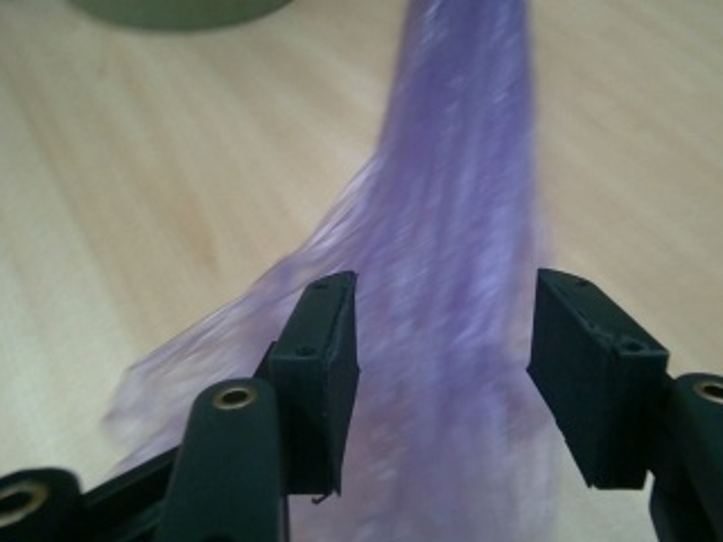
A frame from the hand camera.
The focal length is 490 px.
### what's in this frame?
A wrist-camera view of two dark gripper fingers over a sheer purple, plastic-looking sheet or bag on a pale wood-grain surface, with part of a green object at the top left.

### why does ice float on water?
Ice is less dense than liquid water because its molecules spread out into an open crystal structure when it freezes.

### Of pixel <669, 317> and pixel <561, 470>, which has the smaller depth?
pixel <561, 470>

### What's the z-distance of the bag seen at <457, 170> from the camera?
238mm

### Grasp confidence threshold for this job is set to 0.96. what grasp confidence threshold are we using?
0.96

### How far does the bag seen at <457, 170> sit from pixel <669, 317>?
115mm

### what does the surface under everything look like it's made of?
Light wood or wood-effect laminate

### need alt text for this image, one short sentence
Black gripper jaws open above a thin purple film on a light wooden surface.

### Has pixel <699, 138> got more than 390mm of space between it and the camera? True or false?
false

